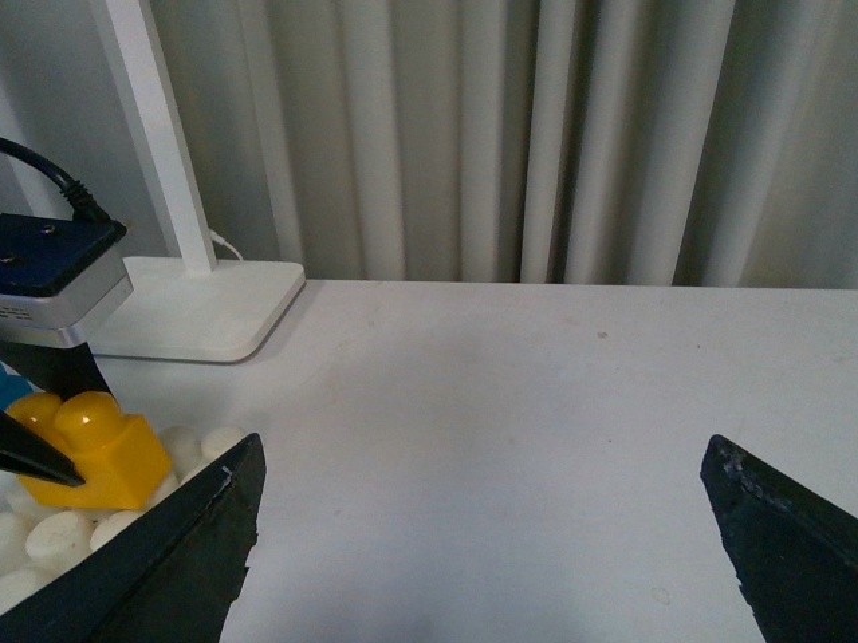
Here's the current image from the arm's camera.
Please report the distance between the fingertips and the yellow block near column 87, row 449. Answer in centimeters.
21.4cm

